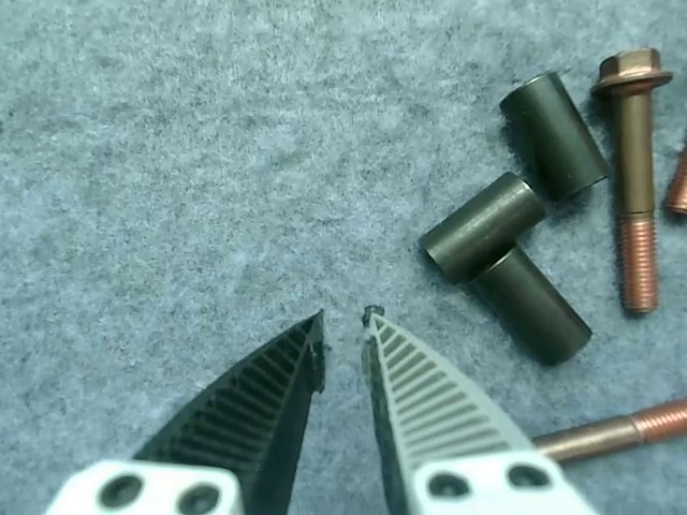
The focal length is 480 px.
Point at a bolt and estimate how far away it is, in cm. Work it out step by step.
Pixel: (633, 182)
Edge pixels: (620, 294), (634, 50)
Size in pixels = √((634 − 620)² + (294 − 50)²) = 244 px
Actual size ≈ 7.1 cm
Depth = focal length × actual size ÷ size in pixels = 480 × 7.1 ÷ 244 = 14.0 cm
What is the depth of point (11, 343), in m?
0.171
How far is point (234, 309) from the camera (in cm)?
16.2
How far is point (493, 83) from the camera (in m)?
0.153
